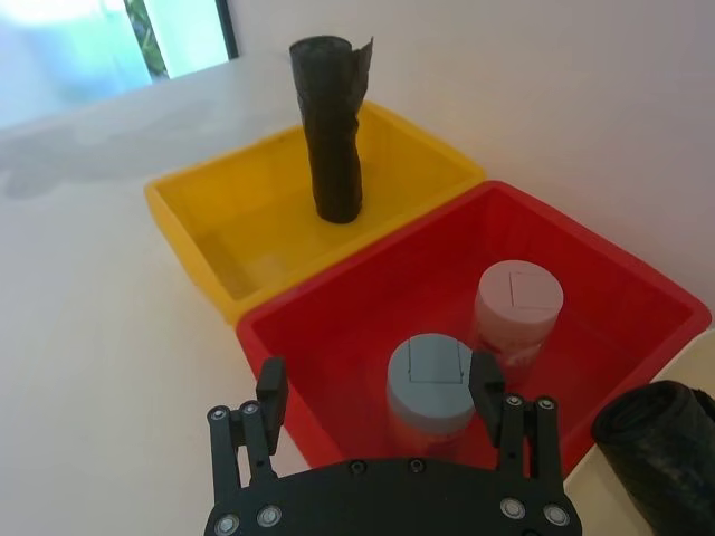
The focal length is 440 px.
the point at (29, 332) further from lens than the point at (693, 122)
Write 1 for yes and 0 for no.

1

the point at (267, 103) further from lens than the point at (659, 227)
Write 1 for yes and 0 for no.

1

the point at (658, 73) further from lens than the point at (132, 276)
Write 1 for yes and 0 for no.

0

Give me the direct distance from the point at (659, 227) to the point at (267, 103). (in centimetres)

49.1

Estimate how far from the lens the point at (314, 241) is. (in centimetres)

41.6

